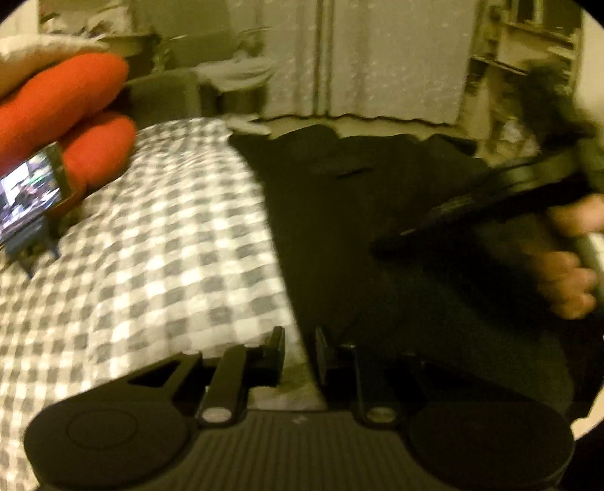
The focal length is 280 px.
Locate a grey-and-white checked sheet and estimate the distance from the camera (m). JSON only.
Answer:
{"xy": [170, 246], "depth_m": 0.254}

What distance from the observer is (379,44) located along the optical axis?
1399mm

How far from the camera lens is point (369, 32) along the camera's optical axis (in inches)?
52.65

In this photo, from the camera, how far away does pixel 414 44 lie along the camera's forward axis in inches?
54.93

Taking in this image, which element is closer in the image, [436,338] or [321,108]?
[436,338]

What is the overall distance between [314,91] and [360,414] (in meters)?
1.980

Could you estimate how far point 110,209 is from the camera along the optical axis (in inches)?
12.13

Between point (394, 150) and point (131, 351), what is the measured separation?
461mm

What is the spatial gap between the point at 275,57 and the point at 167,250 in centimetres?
176.7

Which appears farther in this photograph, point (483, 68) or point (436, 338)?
point (483, 68)

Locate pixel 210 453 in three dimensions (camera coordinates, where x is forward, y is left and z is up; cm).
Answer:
(4.8, 1.8, -3.9)

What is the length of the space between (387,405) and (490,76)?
99.40 inches

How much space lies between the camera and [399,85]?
1.622m

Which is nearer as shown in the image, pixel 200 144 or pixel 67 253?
pixel 67 253

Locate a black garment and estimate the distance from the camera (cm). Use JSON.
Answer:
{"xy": [359, 227], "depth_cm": 27.9}

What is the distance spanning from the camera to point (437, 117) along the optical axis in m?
1.821

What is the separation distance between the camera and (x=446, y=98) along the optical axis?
1.708 metres

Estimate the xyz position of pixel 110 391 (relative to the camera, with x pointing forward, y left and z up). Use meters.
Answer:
(0.062, 0.054, -0.035)

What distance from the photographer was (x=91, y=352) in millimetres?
179
